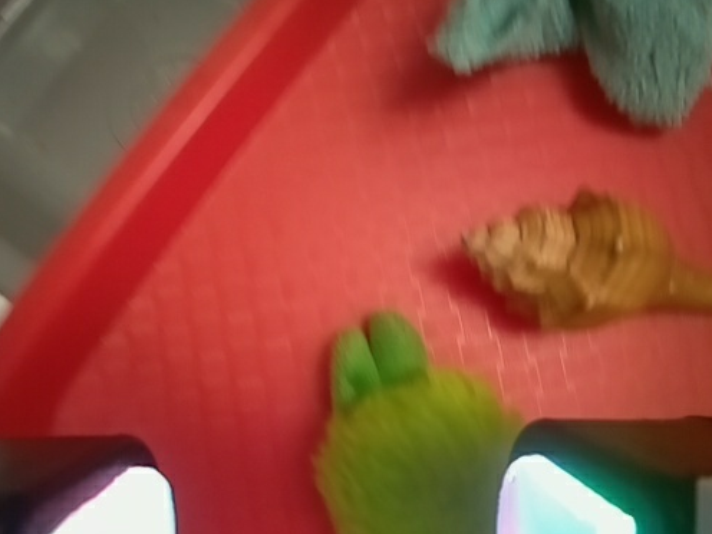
Question: I'd like the distance from the camera to the green animal near x=415, y=491. (Unit: centimetres)
Answer: 9.0 cm

Question: How far are the spot at x=435, y=25 and the green animal near x=415, y=491 from each other? (Unit: centimetres)
Answer: 12.4 cm

Question: The spot at x=570, y=99 farther than the spot at x=72, y=267 by? (Unit: centimetres)
Answer: 3.5 cm

Question: what depth is the spot at x=96, y=10 at
(Unit: centimetres)
Answer: 13.8 cm

Question: How far into the scene is the spot at x=508, y=150, counting from the camera? (Unit: centimetres)
Answer: 13.5 cm

Question: Which is nearer to us in this shot, the spot at x=402, y=530 or the spot at x=296, y=254?
Answer: the spot at x=402, y=530

Question: how far away is the spot at x=435, y=25 from the camera in this shot
(Unit: centimetres)
Answer: 14.0 cm

